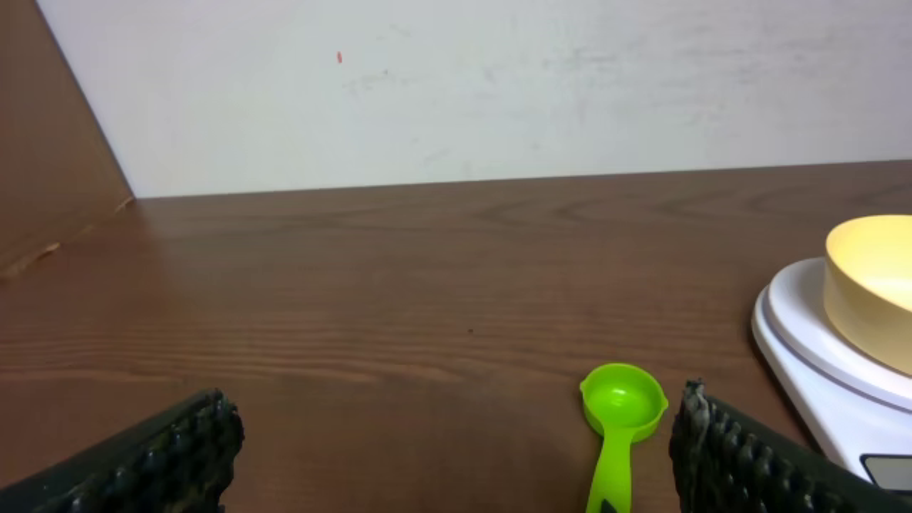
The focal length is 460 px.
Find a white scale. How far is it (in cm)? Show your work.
Pixel: (850, 394)
Opposite edges: (798, 410), (875, 362)
Span in the image = sqrt((875 - 798)**2 + (410 - 362)**2) = 91 px
True span ~ 4.8 cm
Distance = focal length * true span / span in the image = 460 * 4.8 / 91 = 24.3 cm
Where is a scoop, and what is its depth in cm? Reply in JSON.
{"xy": [624, 403], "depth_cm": 27.8}
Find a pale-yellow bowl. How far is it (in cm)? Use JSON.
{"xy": [869, 242], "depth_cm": 29.5}
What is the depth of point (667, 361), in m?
0.32
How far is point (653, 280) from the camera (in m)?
0.40
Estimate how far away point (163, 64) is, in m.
0.57
